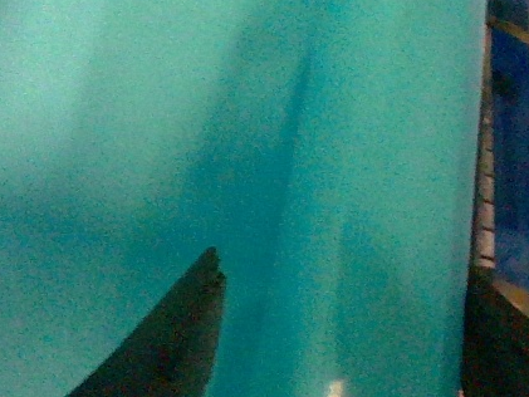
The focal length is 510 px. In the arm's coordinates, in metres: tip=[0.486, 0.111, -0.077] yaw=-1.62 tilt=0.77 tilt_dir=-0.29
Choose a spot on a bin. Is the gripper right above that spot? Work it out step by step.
Bin: at (125, 87)
Going straight down, the gripper lands at: (328, 259)
Offset right in the picture ≈ -0.048 m
Offset up in the picture ≈ 0.052 m
Picture right, in the arm's axes = (cos(yaw), sin(yaw)) = (cos(-1.62), sin(-1.62)) = (-0.049, -0.999)
Picture up, in the arm's axes = (-sin(yaw), cos(yaw)) = (0.999, -0.049)
Move = offset right * picture right + offset up * picture up = -0.048 * (-0.049, -0.999) + 0.052 * (0.999, -0.049) = (0.054, 0.045) m
Goal = tip + move = (0.486, 0.111) + (0.054, 0.045) = (0.540, 0.156) m
Length of the move = sqrt(0.054^2 + 0.045^2) = 0.070 m
Lined up (within 0.02 m)? 0.070 >= 0.02, so no
